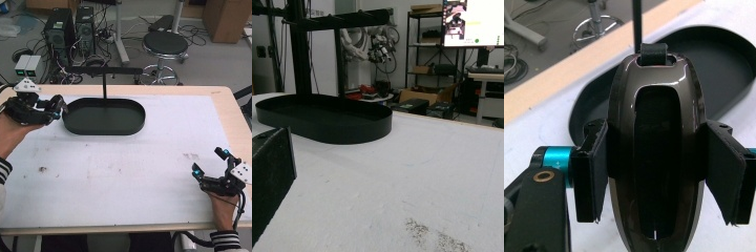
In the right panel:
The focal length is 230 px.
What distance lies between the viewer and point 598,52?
0.425 metres

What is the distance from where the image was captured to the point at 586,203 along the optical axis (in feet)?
0.237

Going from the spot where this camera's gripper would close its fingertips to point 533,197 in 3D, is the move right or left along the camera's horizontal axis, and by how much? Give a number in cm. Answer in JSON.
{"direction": "left", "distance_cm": 3.5}

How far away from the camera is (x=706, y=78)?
346mm

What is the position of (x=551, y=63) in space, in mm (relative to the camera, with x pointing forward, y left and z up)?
(1408, 481, 385)

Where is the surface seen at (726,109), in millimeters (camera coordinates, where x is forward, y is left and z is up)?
(293, -125, 21)

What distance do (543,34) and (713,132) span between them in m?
1.755

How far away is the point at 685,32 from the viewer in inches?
14.79

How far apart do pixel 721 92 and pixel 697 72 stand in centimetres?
5.2

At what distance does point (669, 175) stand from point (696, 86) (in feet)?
0.117

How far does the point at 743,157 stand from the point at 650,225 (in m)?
0.044

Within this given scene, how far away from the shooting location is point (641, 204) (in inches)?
3.39

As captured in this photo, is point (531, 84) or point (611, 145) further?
point (531, 84)

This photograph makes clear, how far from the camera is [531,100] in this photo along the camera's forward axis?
37.6cm

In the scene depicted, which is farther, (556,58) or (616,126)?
(556,58)

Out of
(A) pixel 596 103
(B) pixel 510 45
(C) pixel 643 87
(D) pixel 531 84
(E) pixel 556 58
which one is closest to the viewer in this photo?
(C) pixel 643 87

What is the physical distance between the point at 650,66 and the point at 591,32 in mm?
1421

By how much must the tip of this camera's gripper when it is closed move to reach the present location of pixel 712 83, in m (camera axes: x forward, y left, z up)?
(0.226, -0.112, 0.071)

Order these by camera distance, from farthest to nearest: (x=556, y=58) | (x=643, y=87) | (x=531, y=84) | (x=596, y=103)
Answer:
(x=556, y=58) → (x=531, y=84) → (x=596, y=103) → (x=643, y=87)

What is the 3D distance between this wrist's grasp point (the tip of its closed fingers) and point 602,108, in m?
0.225

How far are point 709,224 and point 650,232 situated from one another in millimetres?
176

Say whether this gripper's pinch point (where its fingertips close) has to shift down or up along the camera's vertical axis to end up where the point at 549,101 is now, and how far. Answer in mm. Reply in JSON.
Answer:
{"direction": "up", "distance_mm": 45}

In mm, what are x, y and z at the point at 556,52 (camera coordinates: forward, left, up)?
(1467, 467, 475)

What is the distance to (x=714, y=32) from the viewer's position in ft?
1.210

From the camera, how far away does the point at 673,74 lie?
0.274 ft

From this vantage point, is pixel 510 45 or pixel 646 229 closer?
pixel 646 229

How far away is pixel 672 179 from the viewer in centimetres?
8.5
